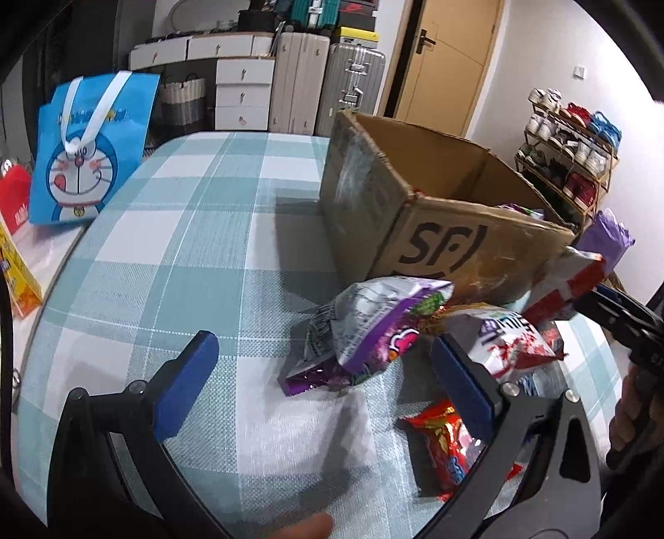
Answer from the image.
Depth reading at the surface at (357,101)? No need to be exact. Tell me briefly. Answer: About 134cm from the camera.
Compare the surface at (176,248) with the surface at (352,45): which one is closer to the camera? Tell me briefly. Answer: The surface at (176,248) is nearer the lens.
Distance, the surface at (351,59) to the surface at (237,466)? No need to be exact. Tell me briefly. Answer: They're about 167cm apart.
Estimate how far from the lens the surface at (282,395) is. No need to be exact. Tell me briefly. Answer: The surface at (282,395) sits about 13cm away.
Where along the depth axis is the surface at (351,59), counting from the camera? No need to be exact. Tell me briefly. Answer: Looks like 115cm.
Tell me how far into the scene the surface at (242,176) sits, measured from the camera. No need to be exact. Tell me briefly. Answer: It's roughly 30cm from the lens.
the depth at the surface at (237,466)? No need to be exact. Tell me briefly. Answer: Maybe 10cm.
